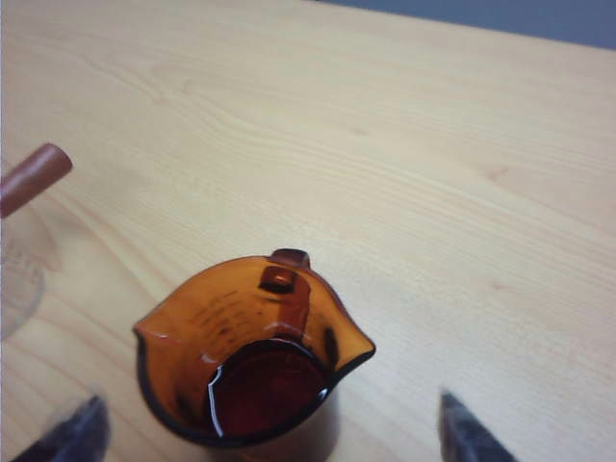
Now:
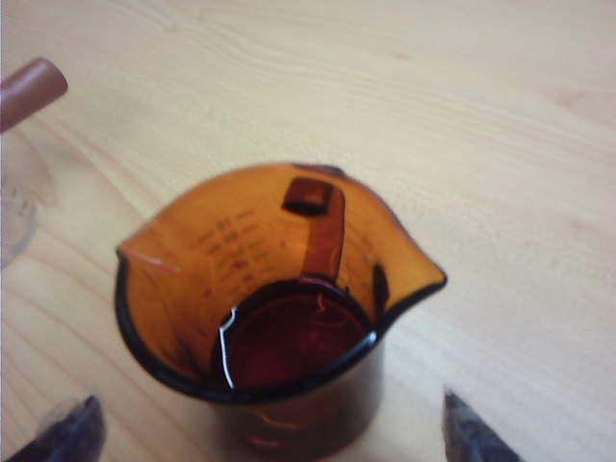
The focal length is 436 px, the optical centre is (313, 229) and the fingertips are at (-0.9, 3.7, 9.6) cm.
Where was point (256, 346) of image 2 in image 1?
[237, 396]
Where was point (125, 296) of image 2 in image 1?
[145, 369]
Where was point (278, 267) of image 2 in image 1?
[256, 330]
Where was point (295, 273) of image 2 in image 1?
[269, 335]
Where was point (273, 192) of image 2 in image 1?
[252, 276]
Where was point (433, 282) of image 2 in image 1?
[367, 351]
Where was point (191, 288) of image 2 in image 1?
[188, 354]
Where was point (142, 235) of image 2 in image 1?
[154, 316]
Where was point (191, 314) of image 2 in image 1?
[187, 374]
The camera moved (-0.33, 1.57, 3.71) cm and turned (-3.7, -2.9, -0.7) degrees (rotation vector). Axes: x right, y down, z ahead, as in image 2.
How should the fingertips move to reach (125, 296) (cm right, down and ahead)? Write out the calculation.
Same point in image 1: (145, 369)
Lens distortion: small
Without the rotation = (145, 369) rotated by (3.7, 2.9, 0.7) degrees = (171, 335)
Shift in x = 171 − 125 = 46 px
Pixels from centre = 171 − 313 = -142 px
Depth = (focal length × move right − pixels from centre × move ahead) ÷ shift = (436 × (-0.33) − (-142) × 3.71) ÷ 46 = (-143.88 − (-526.82)) ÷ 46 = 382.94 ÷ 46 = 8.3 cm
Right of the camera = (x − centre x) × depth ÷ focal length = (125 − 313) × 8.3 ÷ 436 = -3.6 cm
Down from the camera = (y − centre y) × depth ÷ focal length = (296 − 229) × 8.3 ÷ 436 = 1.3 cm
From the fingertips = (right, down, depth) − fingertips = (-3.6, 1.3, 8.3) − (-0.9, 3.7, 9.6) = (-2.7, -2.4, -1.3) cm
Between the fingers? no
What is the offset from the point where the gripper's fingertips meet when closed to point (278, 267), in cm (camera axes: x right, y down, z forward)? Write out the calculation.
Same point in image 1: (256, 330)
Lens distortion: small
Without the rotation = (256, 330) rotated by (3.7, 2.9, 0.7) degrees = (278, 300)
Shift in y = 300 − 267 = 33 px
Pixels from centre = 300 − 229 = 71 px
Depth = (focal length × move down − pixels from centre × move ahead) ÷ shift = (436 × 1.57 − 71 × 3.71) ÷ 33 = (684.52 − 263.41) ÷ 33 = 421.11 ÷ 33 = 12.8 cm
Right of the camera = (x − centre x) × depth ÷ focal length = (278 − 313) × 12.8 ÷ 436 = -1.0 cm
Down from the camera = (y − centre y) × depth ÷ focal length = (267 − 229) × 12.8 ÷ 436 = 1.1 cm
From the fingertips = (right, down, depth) − fingertips = (-1.0, 1.1, 12.8) − (-0.9, 3.7, 9.6) = (-0.1, -2.6, 3.2) cm
Between the fingers? no
